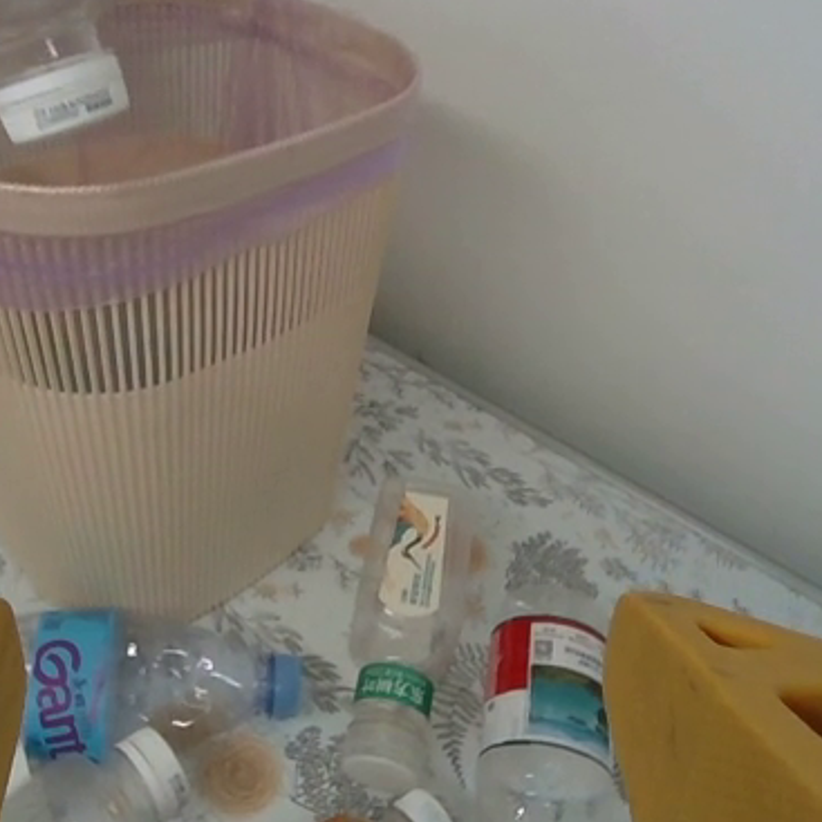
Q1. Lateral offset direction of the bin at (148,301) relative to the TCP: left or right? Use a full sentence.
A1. To reach the bin at (148,301), the hand has to go left.

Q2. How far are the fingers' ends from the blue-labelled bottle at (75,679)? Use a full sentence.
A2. From the end effector fingertips to the blue-labelled bottle at (75,679) it is 378 mm.

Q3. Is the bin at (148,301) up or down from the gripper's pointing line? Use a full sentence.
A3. In the end effector's frame, pointing straight at the bin at (148,301) requires the gripper to move down.

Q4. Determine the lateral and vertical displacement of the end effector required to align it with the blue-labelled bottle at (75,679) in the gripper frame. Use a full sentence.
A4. The sideways and vertical offset from the gripper's axis to the blue-labelled bottle at (75,679) is 114 mm to the left and 273 mm down.

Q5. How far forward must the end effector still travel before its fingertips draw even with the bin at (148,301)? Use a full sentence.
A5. For the fingertips to be even with the bin at (148,301), the arm must advance 252 mm.

